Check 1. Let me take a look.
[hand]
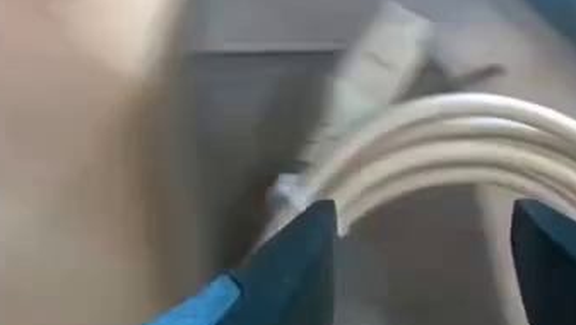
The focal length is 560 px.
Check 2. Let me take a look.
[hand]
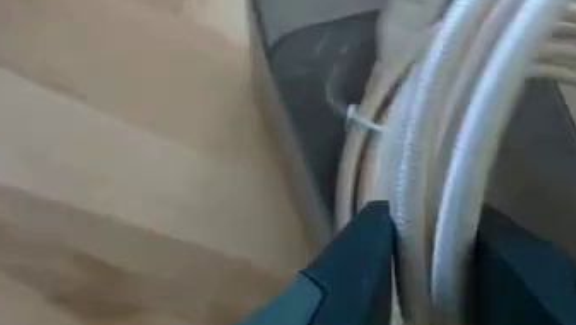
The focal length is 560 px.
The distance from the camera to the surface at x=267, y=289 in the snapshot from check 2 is 0.20 meters.
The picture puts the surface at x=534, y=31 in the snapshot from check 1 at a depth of 0.24 meters.
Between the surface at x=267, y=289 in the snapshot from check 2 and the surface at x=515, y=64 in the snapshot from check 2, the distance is 0.14 meters.
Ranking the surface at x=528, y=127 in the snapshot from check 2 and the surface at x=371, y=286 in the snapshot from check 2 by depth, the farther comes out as the surface at x=528, y=127 in the snapshot from check 2.
